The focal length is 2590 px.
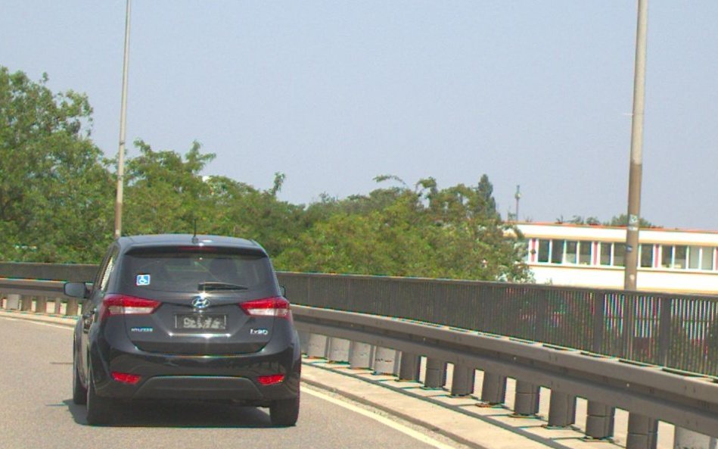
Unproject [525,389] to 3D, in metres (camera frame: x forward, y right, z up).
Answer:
(22.83, 1.47, -1.45)

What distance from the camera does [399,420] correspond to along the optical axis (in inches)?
885

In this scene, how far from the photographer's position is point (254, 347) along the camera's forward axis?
813 inches

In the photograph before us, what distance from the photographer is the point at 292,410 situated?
21278 mm

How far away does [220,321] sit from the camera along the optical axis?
20.6 meters

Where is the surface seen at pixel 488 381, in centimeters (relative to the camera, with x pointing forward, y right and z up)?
(2417, 121, -145)

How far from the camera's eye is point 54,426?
69.7 feet

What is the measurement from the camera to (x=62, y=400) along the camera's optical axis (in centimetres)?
2451

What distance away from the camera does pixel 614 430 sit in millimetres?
18880

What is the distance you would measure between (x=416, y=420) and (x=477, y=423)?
1511 millimetres

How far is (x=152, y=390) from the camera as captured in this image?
20407 mm

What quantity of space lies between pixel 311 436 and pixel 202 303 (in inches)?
54.1

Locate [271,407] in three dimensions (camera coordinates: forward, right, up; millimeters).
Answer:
(20759, -703, -1457)

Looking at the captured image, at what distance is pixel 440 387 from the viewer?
25.8 m
